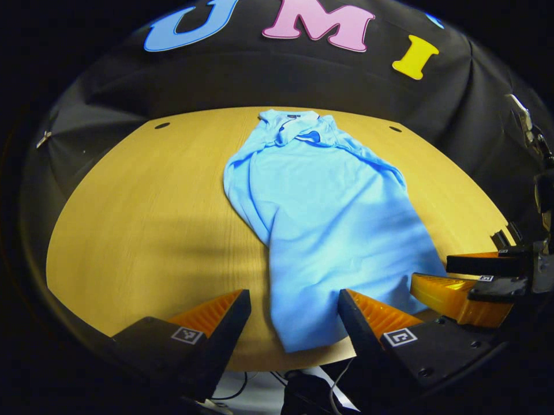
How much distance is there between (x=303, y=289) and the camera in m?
0.14

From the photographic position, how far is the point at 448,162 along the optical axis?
0.40m

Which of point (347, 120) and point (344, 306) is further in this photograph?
point (347, 120)

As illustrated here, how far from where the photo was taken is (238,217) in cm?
21.0

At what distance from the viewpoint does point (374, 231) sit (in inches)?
7.56

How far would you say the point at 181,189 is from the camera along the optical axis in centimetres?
24.0

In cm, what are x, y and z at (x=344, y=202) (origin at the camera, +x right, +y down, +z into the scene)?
(8.8, -0.8, 22.9)

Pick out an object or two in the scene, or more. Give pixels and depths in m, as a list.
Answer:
- wooden table (148,213): 0.206 m
- shirt (326,225): 0.202 m

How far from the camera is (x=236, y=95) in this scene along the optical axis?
51.5 centimetres

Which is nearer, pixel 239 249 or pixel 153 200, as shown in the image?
pixel 239 249

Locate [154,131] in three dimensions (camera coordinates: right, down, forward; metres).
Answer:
(-0.387, -0.267, 0.435)

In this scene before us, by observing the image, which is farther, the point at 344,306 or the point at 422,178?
the point at 422,178

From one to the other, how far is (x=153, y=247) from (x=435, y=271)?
12.81 inches

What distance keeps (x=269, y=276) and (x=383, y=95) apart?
31.03 inches

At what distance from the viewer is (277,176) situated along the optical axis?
0.863 ft

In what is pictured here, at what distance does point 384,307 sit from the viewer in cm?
9.2

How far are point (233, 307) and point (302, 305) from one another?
6.0 cm

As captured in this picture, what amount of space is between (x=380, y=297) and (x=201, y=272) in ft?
0.57
